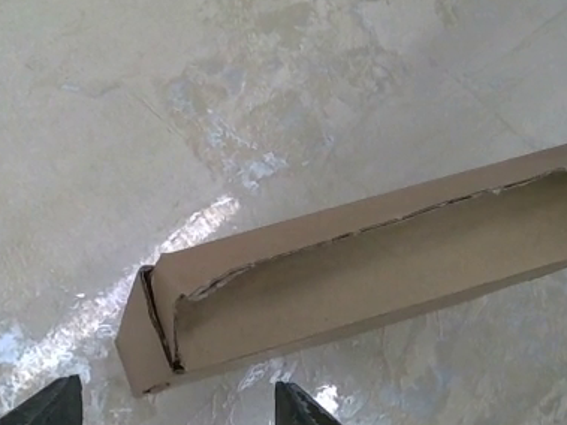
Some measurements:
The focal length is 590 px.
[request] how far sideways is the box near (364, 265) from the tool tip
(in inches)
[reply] Right by 2.1 inches.
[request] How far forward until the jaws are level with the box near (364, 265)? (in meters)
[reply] 0.036 meters.
